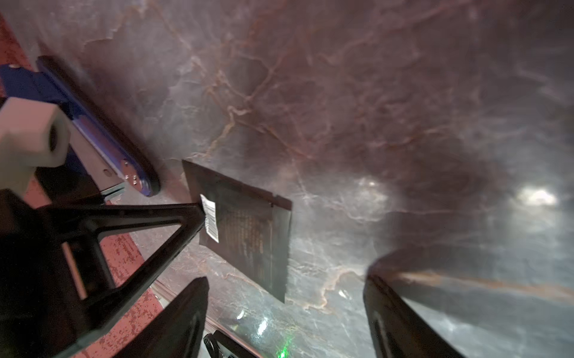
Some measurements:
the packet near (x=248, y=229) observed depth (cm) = 13.8
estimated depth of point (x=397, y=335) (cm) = 6.9
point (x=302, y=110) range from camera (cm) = 8.1
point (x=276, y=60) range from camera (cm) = 7.8
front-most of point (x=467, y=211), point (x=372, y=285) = point (x=467, y=211)
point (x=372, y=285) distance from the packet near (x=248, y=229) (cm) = 8.1
